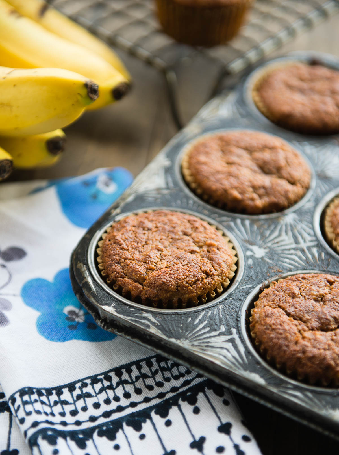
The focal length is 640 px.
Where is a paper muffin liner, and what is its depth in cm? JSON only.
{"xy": [169, 303], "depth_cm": 29.9}
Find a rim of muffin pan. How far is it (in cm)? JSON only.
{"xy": [149, 308], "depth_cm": 29.4}
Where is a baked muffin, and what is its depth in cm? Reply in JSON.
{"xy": [166, 259], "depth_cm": 30.8}
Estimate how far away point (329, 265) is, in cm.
31.6
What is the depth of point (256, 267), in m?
0.313
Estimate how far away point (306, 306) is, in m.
0.295
